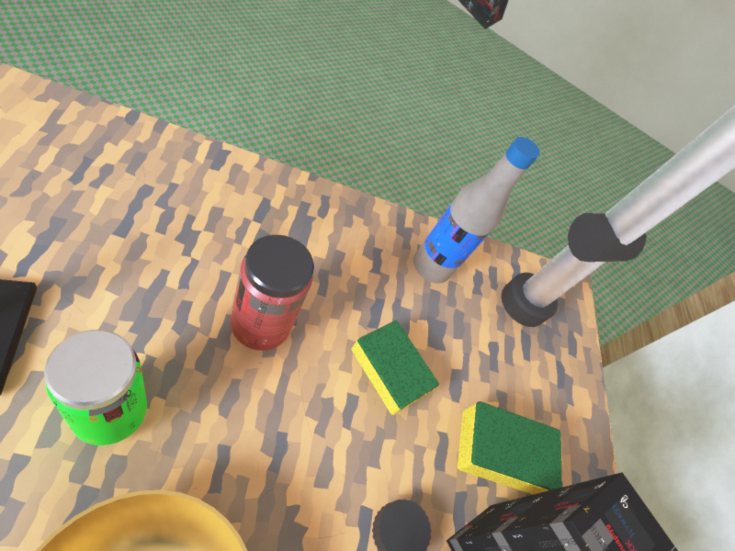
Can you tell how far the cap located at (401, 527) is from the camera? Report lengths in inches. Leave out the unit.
18

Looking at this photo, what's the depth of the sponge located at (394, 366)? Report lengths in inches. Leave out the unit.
21

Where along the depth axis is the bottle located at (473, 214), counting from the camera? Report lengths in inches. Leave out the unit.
22

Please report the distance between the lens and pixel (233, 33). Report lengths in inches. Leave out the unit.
83

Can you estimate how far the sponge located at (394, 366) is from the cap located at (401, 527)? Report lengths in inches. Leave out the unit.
6

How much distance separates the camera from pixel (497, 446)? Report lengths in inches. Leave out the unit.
21

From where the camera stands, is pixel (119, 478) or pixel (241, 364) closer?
pixel (119, 478)

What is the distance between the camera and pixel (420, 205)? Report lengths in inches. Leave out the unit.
76

